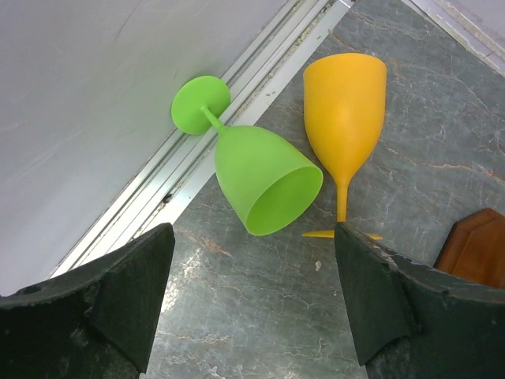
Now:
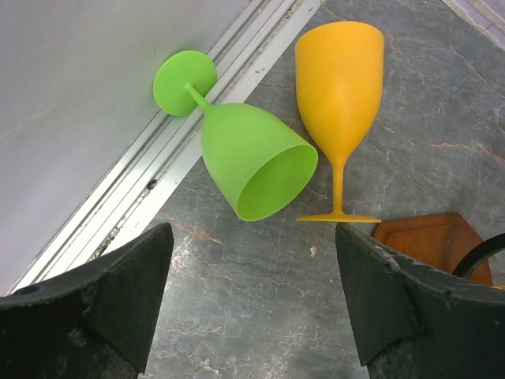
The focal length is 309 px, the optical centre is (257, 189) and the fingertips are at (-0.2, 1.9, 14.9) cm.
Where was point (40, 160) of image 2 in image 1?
[69, 175]
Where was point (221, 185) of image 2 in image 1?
[232, 200]
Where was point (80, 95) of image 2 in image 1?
[108, 117]
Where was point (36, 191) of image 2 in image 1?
[63, 203]
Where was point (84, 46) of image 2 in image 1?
[115, 75]
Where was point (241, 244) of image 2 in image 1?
[249, 257]
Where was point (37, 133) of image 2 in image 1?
[69, 151]
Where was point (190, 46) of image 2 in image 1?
[206, 72]
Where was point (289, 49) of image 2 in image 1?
[299, 74]
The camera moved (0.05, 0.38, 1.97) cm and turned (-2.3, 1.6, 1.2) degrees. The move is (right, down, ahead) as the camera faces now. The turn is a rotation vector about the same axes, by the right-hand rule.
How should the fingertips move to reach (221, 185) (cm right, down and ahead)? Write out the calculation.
In image 1: (232, 200)
Lens distortion: small
Without the rotation = (232, 200) rotated by (2.3, -1.6, -1.2) degrees = (223, 188)
Parallax in y = 188 - 185 = 3 px, too small to triangulate
Estimated depth ≈ 24.7 cm
Right of the camera = (x - centre x) * depth / focal length = (221 - 257) * 24.7 / 309 = -2.9 cm
Down from the camera = (y - centre y) * depth / focal length = (185 - 189) * 24.7 / 309 = -0.3 cm
Offset = (right, down, depth) - fingertips = (-2.9, -0.3, 24.7) - (-0.2, 1.9, 14.9) = (-2.7, -2.2, 9.8) cm
If I closed now, would that point be between the fingertips? no
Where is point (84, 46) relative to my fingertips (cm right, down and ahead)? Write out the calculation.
In image 1: (115, 75)
Lens distortion: small, but there's too little parallax to triangulate reliably
Estimated depth ≈ 19.7 cm
Right of the camera ≈ -11.2 cm
Down from the camera ≈ -9.2 cm
Offset = (right, down, depth) - fingertips = (-11.2, -9.2, 19.7) - (-0.2, 1.9, 14.9) = (-11.0, -11.1, 4.8) cm
If I closed now, would that point be between the fingertips? no
